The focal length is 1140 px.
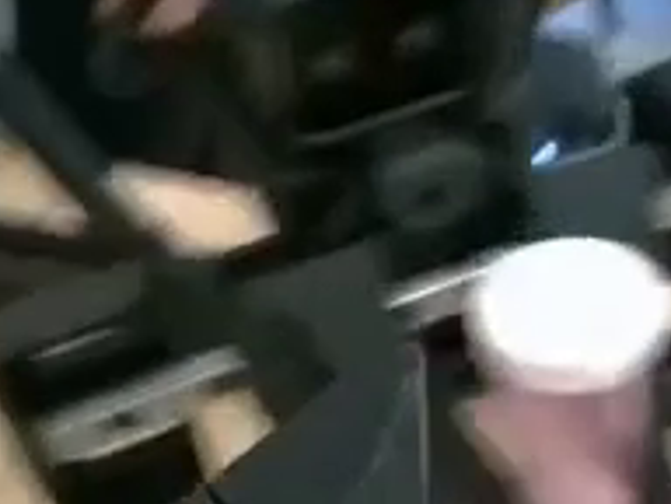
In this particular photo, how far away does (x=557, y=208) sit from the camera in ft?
0.72

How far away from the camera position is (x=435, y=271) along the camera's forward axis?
0.804 feet

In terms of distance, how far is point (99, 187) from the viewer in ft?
2.02

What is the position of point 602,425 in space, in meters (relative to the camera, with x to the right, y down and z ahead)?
(0.041, 0.026, 0.169)

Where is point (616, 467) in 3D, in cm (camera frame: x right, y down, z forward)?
(4.5, 3.4, 17.8)

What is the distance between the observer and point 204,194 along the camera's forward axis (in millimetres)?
798

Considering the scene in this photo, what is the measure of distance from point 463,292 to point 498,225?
0.053 feet

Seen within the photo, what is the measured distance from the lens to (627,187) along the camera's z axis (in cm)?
22.3

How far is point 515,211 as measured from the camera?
0.24 meters

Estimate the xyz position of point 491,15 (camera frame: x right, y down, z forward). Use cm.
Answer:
(3.2, -4.8, 22.5)

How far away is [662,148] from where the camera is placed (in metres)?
0.24

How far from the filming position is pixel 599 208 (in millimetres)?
221

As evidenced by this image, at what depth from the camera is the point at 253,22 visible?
0.690 ft
